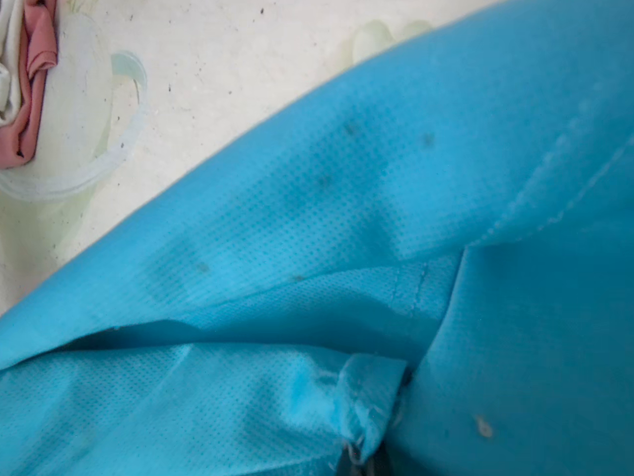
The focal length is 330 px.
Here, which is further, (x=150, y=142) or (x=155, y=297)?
(x=150, y=142)

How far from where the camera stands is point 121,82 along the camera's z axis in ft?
0.80

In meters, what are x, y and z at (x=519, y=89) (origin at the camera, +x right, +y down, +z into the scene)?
(0.039, -0.026, 0.061)

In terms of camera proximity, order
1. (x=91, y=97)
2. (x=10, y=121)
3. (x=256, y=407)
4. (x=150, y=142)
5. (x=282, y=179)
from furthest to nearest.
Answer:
(x=10, y=121) > (x=91, y=97) > (x=150, y=142) > (x=256, y=407) > (x=282, y=179)

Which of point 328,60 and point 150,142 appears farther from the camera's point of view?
point 150,142

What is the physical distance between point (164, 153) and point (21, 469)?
5.69 inches

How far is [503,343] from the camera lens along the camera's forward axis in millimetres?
78

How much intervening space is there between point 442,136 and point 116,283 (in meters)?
0.09

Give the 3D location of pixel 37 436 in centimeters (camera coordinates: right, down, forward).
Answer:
(-9.7, 6.6, 12.6)

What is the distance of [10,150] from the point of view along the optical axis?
306 millimetres

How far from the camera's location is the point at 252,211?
0.262ft

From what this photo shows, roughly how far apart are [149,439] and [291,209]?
0.09m

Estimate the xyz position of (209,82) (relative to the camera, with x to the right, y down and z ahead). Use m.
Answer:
(-0.054, -0.074, 0.190)

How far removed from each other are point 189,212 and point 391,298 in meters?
0.06

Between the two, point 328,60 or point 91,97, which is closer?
point 328,60

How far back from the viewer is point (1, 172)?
0.35m

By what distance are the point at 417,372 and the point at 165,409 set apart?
0.264 ft

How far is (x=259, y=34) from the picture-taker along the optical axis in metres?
0.17

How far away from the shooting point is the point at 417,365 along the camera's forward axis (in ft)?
0.30

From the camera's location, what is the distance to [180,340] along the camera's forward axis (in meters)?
0.12

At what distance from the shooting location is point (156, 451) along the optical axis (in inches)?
4.13

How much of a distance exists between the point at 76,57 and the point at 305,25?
0.718 feet

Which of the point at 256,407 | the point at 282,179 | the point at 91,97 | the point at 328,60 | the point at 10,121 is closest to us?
the point at 282,179
